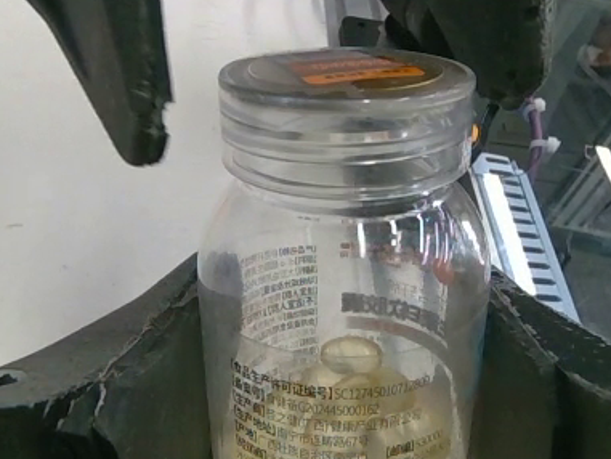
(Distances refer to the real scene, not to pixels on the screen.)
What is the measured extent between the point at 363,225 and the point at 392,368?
0.88 inches

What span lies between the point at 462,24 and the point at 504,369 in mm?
69

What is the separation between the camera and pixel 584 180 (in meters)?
0.42

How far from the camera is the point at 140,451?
0.09 m

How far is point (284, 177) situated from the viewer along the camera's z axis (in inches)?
3.47

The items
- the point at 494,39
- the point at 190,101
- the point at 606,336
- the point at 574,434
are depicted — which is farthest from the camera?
the point at 190,101

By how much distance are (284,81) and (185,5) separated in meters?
0.39

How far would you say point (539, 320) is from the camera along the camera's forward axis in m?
0.10

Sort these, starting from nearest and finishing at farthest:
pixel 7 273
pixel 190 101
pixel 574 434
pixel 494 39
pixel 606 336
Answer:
pixel 574 434, pixel 494 39, pixel 7 273, pixel 606 336, pixel 190 101

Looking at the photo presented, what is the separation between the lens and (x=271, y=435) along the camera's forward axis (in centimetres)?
10.1

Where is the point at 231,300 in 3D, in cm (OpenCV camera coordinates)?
(-1.1, 1.1, 10.0)

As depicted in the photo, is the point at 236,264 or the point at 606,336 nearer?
the point at 236,264

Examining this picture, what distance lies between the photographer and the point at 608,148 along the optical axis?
0.45 metres

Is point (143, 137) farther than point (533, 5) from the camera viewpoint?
No

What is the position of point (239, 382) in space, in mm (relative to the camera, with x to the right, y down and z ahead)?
(-10, 24, 103)

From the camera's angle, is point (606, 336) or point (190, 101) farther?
point (190, 101)

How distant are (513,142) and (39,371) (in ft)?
1.32

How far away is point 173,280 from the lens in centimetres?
12.2

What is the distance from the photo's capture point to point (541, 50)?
111 mm

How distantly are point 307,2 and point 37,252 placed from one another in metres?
0.29

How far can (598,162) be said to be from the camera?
0.44m

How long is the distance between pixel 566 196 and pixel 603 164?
56 millimetres

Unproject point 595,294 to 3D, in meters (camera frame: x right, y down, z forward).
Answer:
(0.169, 0.038, 0.359)
